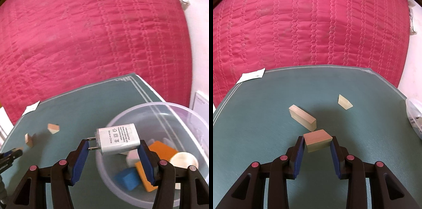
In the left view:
1. How wide is the white power adapter at pixel <118, 141> from the gripper's point of view?
0.031 metres
2. How long is the white power adapter at pixel <118, 141> please?
0.045 metres
3. What's the range from the camera to the white power adapter at pixel <118, 141>?
0.109 metres
